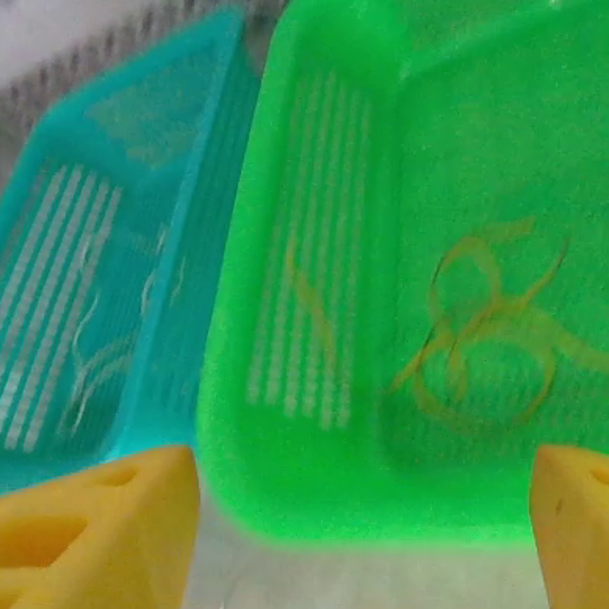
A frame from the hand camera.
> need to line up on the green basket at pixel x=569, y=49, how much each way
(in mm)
Right 133 millimeters, up 14 millimeters.
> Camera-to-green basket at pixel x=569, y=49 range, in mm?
392 millimeters.
